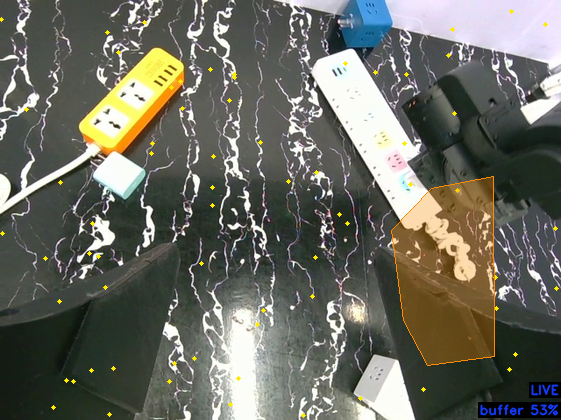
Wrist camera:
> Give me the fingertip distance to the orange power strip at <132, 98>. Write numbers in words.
thirty-eight centimetres
